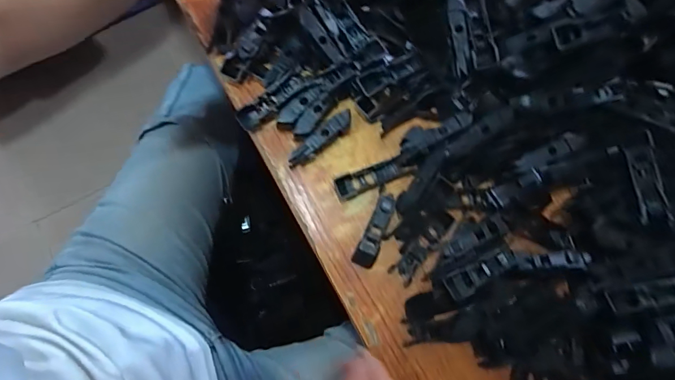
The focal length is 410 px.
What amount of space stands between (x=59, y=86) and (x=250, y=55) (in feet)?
2.839

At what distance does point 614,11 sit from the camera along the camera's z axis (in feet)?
0.994

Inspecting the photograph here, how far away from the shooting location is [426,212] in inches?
13.35

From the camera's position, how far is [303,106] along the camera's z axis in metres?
0.346

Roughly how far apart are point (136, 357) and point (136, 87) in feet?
2.724

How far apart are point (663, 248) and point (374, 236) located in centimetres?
21.0

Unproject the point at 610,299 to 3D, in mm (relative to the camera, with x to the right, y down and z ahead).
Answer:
(198, 79, 295)

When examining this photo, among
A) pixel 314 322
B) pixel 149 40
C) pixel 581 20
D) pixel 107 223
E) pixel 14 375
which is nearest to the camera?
pixel 14 375

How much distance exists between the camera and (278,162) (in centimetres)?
34.8

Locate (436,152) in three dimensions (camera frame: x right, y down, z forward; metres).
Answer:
(0.078, -0.030, 0.323)

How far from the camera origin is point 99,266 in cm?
41.7

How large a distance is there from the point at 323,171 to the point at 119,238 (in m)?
0.244

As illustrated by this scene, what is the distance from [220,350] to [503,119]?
343 mm

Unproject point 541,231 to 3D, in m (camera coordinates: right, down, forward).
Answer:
(0.173, 0.035, 0.348)

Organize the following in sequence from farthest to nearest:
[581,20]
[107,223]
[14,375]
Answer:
[107,223]
[581,20]
[14,375]

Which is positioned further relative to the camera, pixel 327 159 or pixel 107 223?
pixel 107 223

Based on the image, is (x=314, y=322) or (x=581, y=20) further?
(x=314, y=322)

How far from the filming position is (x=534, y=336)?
0.294 m

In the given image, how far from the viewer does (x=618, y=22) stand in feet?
1.006

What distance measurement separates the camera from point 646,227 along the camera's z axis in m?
0.307

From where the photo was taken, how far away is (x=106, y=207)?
45.4cm

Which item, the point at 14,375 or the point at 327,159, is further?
the point at 327,159

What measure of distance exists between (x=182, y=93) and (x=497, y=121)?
0.404m
